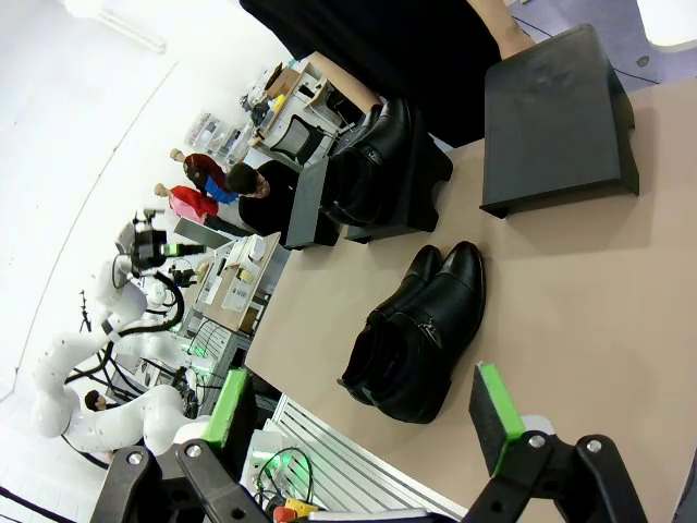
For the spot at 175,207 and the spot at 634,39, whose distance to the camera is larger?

spot at 175,207

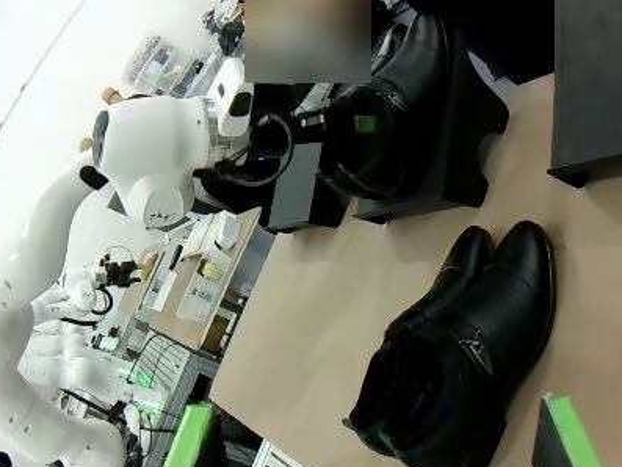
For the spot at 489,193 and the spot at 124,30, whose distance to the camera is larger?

spot at 124,30

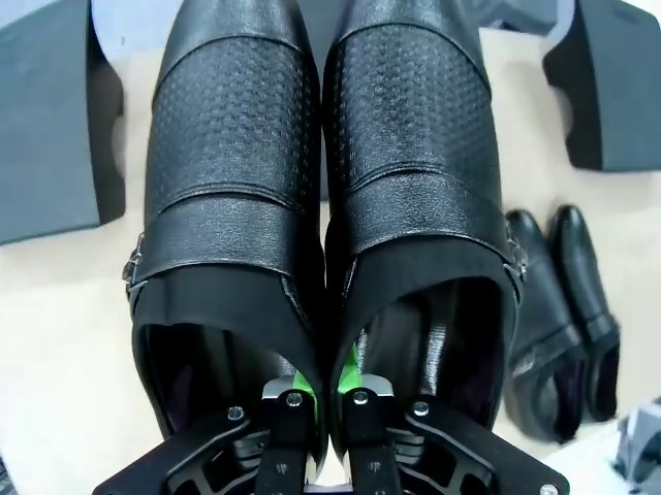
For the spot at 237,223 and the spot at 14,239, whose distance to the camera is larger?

spot at 14,239

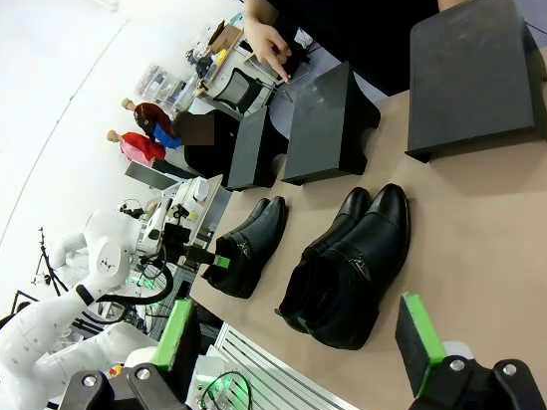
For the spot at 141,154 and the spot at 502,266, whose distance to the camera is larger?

spot at 141,154

